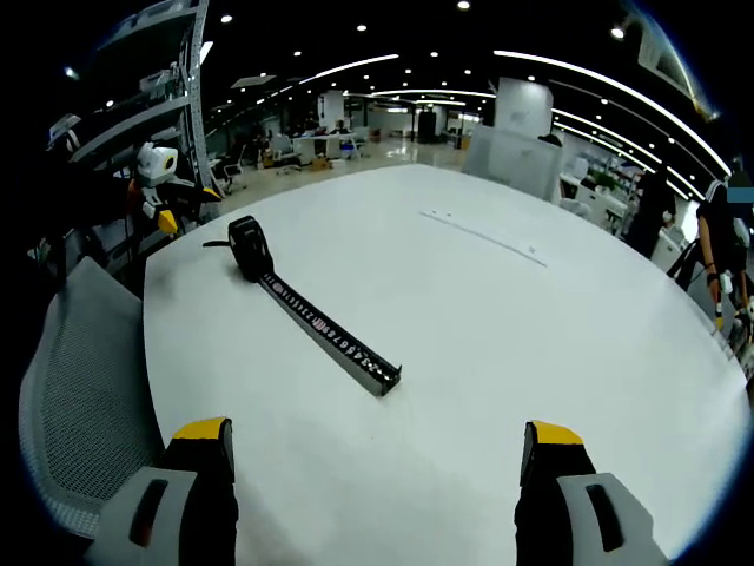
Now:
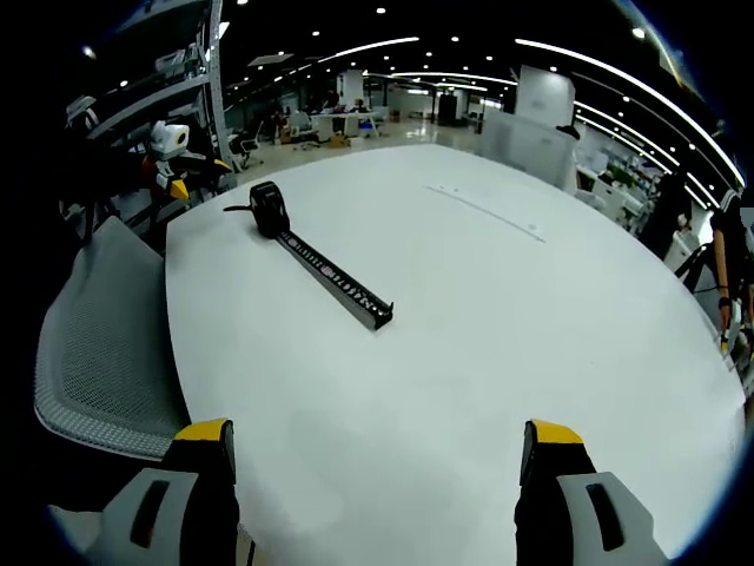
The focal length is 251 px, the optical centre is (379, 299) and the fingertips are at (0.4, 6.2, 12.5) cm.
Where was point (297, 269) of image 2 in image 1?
[285, 320]
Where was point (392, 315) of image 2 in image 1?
[399, 378]
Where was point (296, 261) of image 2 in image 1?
[282, 310]
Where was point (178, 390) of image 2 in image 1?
[159, 445]
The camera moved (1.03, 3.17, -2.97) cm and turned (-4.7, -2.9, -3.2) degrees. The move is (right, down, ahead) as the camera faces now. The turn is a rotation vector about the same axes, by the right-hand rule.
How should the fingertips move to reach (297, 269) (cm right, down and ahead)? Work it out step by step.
Same point in image 1: (285, 320)
Lens distortion: too large to triangulate
Estimated depth ≈ 30.3 cm
Right of the camera ≈ -10.4 cm
Down from the camera ≈ -3.8 cm
From the fingertips = (right, down, depth) − fingertips = (-10.4, -3.8, 30.3) − (0.4, 6.2, 12.5) = (-10.8, -10.0, 17.8) cm
Would closing now pinch that exact spot? no
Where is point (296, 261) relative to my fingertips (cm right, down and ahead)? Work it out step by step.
Same point in image 1: (282, 310)
Lens distortion: too large to triangulate
Estimated depth ≈ 31.6 cm
Right of the camera ≈ -11.1 cm
Down from the camera ≈ -5.1 cm
From the fingertips = (right, down, depth) − fingertips = (-11.1, -5.1, 31.6) − (0.4, 6.2, 12.5) = (-11.5, -11.3, 19.1) cm
Would closing now pinch that exact spot? no
